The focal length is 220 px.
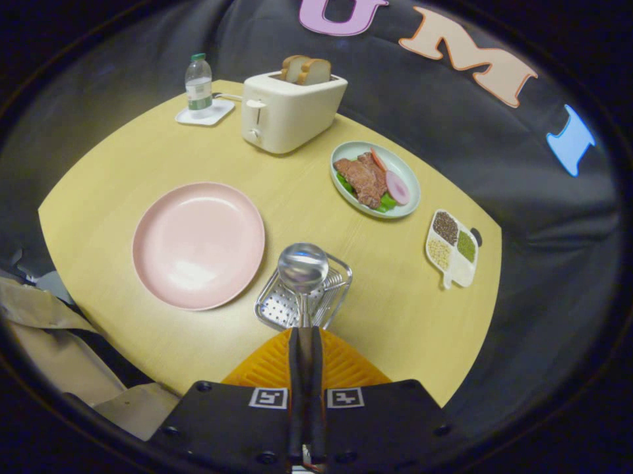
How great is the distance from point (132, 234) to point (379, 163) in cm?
51.3

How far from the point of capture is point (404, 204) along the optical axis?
41.5 cm

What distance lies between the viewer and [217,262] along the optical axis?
30.0cm

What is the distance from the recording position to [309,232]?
14.23 inches

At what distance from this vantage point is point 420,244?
1.314 feet

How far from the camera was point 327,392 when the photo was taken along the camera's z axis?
0.062 meters

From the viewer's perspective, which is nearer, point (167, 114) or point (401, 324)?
point (401, 324)

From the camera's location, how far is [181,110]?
426 mm

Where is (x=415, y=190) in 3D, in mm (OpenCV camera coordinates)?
(218, -119, 434)

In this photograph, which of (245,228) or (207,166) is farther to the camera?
(207,166)

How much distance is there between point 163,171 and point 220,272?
0.286 m

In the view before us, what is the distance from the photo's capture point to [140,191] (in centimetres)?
31.6

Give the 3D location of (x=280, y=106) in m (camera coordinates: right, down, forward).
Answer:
(-0.056, -0.245, 0.286)

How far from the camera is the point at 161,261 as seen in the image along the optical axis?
0.898ft

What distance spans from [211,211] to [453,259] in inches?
18.60

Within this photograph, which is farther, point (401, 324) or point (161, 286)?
point (401, 324)

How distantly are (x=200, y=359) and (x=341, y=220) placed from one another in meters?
0.355
